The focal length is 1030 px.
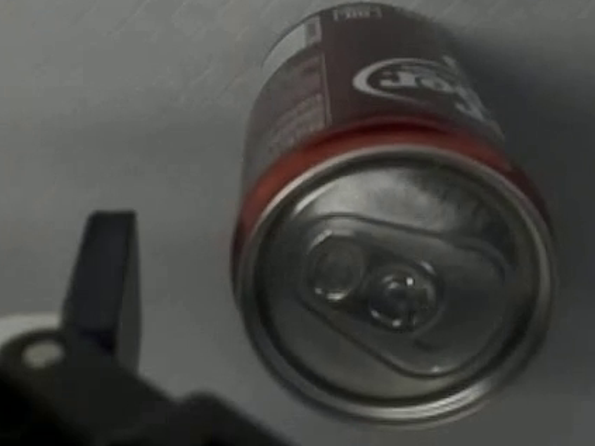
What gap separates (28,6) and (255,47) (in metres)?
0.06

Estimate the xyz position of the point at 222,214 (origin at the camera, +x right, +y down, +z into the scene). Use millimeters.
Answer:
(-20, -2, 276)

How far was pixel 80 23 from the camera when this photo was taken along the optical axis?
0.26 meters

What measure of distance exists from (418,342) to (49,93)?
134mm

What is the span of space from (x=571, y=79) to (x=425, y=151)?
11.3 cm

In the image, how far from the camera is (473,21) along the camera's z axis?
0.26m

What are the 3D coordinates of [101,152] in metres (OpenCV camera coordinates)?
(-0.052, -0.019, 0.269)

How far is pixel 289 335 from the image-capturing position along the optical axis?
0.17 metres

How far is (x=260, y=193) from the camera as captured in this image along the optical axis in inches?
6.61

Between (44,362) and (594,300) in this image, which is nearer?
(44,362)

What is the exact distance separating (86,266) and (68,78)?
0.14 m

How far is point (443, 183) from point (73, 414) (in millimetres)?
79

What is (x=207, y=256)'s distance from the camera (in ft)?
0.92

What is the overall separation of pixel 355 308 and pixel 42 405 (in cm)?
7.3

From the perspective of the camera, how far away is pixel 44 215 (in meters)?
0.28

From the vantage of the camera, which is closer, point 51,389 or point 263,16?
point 51,389

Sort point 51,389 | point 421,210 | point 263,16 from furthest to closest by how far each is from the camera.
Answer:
point 263,16 > point 421,210 > point 51,389

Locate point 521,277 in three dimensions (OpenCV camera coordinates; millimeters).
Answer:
(36, 9, 172)

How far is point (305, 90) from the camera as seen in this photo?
19.2 cm

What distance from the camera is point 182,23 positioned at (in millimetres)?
255

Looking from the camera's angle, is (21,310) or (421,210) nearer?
(421,210)

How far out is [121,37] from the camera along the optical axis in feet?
0.84

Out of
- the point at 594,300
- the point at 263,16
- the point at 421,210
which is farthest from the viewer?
the point at 594,300
